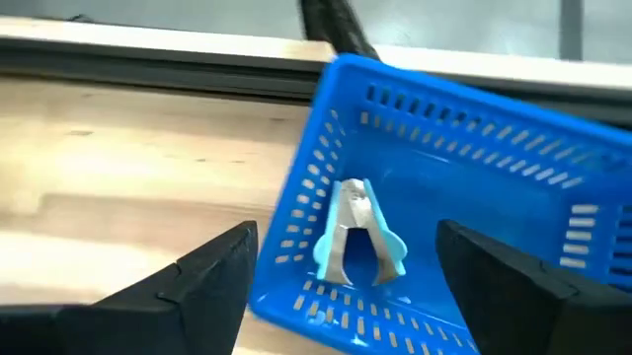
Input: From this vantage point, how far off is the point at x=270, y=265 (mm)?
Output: 127 millimetres
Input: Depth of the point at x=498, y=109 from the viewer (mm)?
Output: 130 millimetres
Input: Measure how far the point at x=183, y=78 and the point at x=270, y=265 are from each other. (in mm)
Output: 127 millimetres
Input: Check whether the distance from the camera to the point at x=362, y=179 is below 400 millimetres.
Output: Yep
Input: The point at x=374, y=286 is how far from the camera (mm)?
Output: 170 millimetres
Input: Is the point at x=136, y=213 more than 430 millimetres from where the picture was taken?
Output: Nope
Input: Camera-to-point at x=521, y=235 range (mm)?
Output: 172 millimetres
